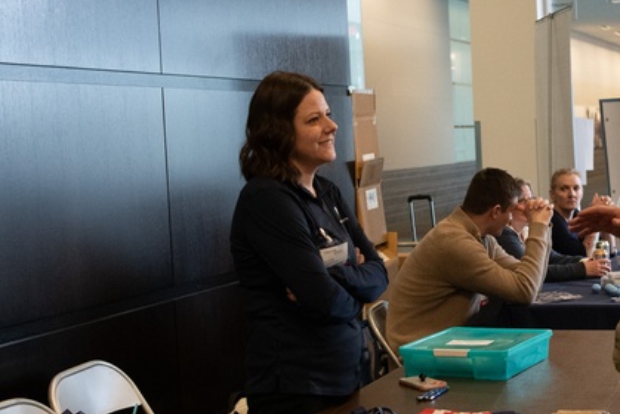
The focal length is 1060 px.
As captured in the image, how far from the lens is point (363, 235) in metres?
3.32

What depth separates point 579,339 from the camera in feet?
11.2

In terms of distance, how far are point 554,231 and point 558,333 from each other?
2.15 metres

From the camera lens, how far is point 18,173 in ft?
10.4

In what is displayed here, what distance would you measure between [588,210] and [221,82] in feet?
6.21

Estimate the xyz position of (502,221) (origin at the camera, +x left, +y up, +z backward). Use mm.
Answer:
(-752, -55, -4081)

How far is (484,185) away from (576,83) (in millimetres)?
18578

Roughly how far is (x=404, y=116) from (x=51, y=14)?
10587 mm

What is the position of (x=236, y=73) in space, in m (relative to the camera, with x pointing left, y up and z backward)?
(0.28, 0.53, -4.30)

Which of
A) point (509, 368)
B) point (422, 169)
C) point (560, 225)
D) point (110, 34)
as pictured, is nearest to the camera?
point (509, 368)

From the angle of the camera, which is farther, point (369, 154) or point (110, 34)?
point (369, 154)

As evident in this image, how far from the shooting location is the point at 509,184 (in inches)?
160

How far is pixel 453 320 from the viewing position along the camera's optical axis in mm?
4022

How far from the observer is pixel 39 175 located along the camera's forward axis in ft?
10.7

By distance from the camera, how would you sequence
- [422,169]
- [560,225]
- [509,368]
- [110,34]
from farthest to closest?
[422,169], [560,225], [110,34], [509,368]

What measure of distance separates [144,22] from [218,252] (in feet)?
3.07

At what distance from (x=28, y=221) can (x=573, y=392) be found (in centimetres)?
164

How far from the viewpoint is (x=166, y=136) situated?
12.7 feet

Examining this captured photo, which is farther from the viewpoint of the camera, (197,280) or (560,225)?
(560,225)

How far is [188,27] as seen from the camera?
4.01 meters

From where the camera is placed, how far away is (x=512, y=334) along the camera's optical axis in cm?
317

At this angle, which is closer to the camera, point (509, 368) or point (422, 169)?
point (509, 368)

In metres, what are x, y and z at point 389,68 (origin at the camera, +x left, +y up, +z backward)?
(-1.02, 1.76, -13.46)
